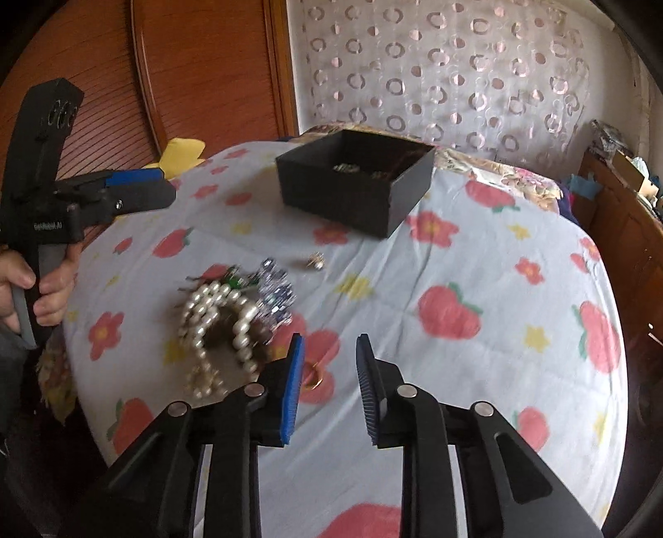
> How far does the yellow striped plush toy at (182, 153) lie from the point of view of this shot?
[1] 1010 millimetres
[2] 569 millimetres
[2]
> Not the pixel distance, the real one: how far is the open black box at (332, 199) from the yellow striped plush toy at (182, 153)?
[1] 359 millimetres
[2] 612 millimetres
[2]
> Is point (137, 380) or is the open black box at (332, 199) the farther one from the camera?
[1] the open black box at (332, 199)
[2] point (137, 380)
[1]
> The small earring at (317, 262) — depth?
[1] 196 millimetres
[2] 289 millimetres
[1]
> Which is further into the scene, point (190, 170) or point (384, 201)?
[1] point (384, 201)
[2] point (190, 170)
[2]
> Point (384, 201) to the small earring at (317, 262), how far?
[1] 31 millimetres
[2] 71 millimetres
[3] 47 millimetres
[2]
> Can you tell me which is farther away, point (478, 358) or point (397, 280)?
[1] point (397, 280)
[2] point (478, 358)
[1]
> From the camera's point of view, which is nearer: point (165, 381) or point (483, 196)?
[1] point (483, 196)
[2] point (165, 381)
[2]
